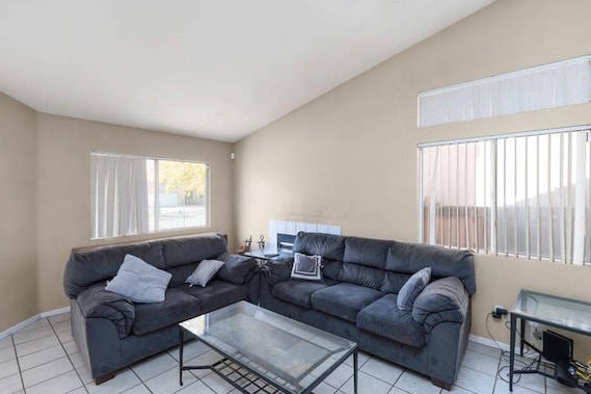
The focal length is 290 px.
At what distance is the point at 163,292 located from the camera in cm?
282

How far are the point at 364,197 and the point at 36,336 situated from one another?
3.89 m

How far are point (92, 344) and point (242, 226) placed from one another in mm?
3303

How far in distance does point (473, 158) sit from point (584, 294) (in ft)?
4.79

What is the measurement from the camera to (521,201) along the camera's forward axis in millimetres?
2616

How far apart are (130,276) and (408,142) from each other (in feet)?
10.5

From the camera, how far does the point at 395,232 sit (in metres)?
3.35

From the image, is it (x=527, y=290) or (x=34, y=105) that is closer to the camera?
(x=527, y=290)

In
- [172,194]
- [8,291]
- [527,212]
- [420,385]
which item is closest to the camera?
[420,385]

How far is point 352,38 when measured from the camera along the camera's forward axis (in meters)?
2.90

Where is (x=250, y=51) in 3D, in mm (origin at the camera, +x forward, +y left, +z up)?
(2853, 440, 1454)

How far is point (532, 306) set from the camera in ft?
7.28

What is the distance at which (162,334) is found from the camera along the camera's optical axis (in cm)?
264

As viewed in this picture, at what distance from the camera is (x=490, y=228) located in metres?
2.78

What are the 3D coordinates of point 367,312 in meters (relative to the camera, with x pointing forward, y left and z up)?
(2.47, -0.63, -1.00)

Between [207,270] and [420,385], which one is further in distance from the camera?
[207,270]

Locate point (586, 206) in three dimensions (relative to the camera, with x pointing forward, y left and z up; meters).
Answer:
(2.30, -2.46, -0.08)

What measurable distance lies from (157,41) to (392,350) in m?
3.31

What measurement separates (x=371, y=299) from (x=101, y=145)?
156 inches

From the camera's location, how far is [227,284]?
10.9 feet

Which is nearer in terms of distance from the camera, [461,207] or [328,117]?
[461,207]

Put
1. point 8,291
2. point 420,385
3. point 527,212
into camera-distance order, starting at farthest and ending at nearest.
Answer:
point 8,291
point 527,212
point 420,385

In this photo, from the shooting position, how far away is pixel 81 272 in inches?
109
